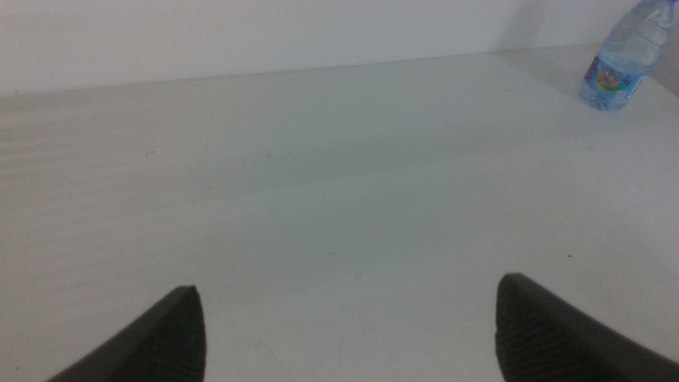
Query: How far apart are the spot at 224,296 and the spot at 556,107 in real space, point to point?
Result: Best guess: 52.1cm.
Query: How far is the spot at 556,107 from where the picture was taken?
Result: Close to 66.6cm.
Query: How much is the distance from the spot at 117,291 to the spot at 216,264?
Result: Close to 7.8cm.
Query: What's the camera's distance to the spot at 117,291?
Result: The spot at 117,291 sits about 37.8cm away.
